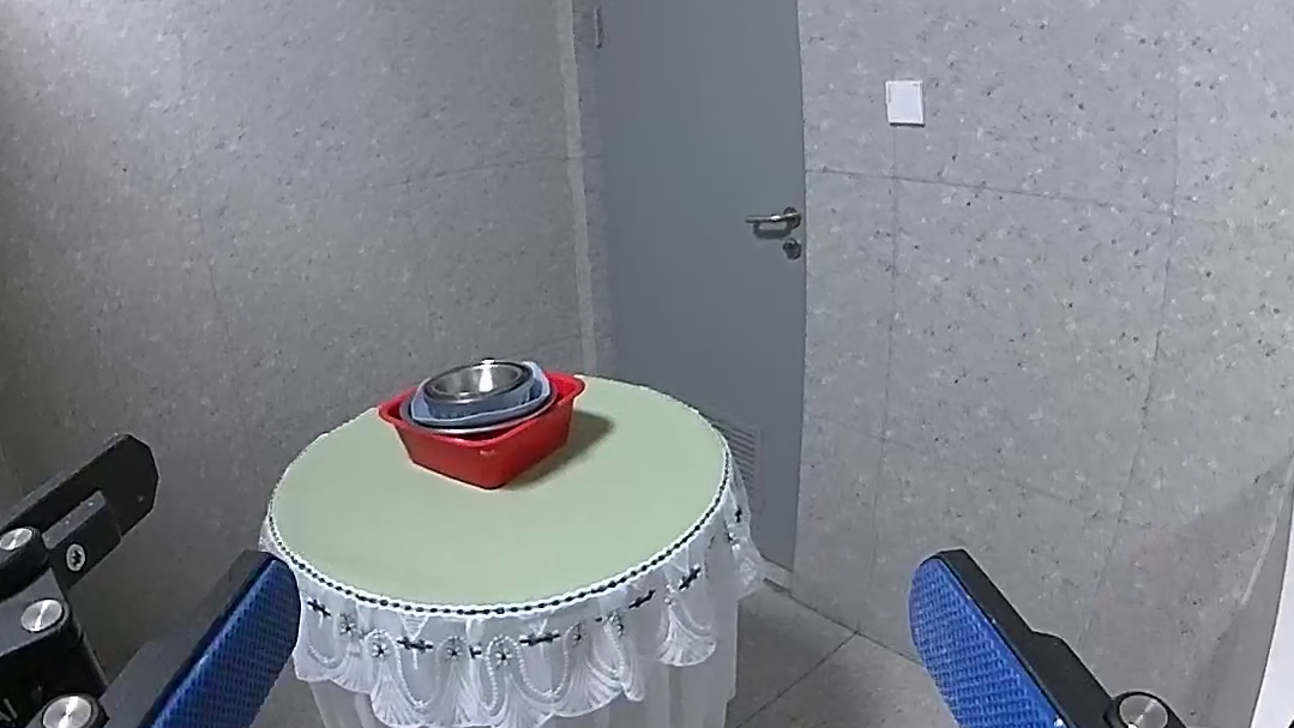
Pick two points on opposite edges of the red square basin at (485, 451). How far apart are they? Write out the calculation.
Real size ≈ 20.1 cm
Edge pixels: (404, 445), (569, 425)
Size in pixels = √((569 − 404)² + (445 − 425)²) = 166 px
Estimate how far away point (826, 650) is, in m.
1.637
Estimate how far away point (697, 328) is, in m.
2.062
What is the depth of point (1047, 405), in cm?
116.4
